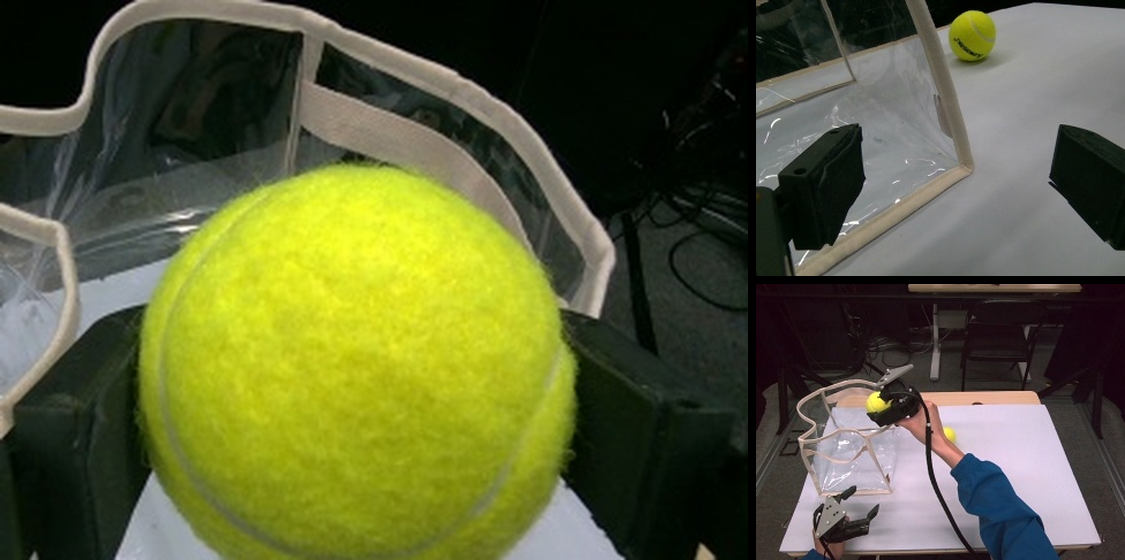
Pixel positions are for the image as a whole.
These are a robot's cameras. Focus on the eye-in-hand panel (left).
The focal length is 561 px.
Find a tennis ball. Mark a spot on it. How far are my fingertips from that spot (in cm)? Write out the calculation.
Where the fingertips would meet: at (340, 340), depth ≈ 11.2 cm
Tennis ball: at (356, 383), depth ≈ 6.5 cm
Forward = object depth − fingertip depth = 6.5 − 11.2 = -4.7 cm
Right of the fingertips ≈ -0.2 cm
Down from the fingertips ≈ 0.2 cm
Straight-line distance = √(forward² + right² + down²) = √((-4.7)² + (-0.2)² + 0.2²) = 4.7 cm
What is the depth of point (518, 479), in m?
0.072
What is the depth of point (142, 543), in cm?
30.3
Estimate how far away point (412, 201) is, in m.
0.075
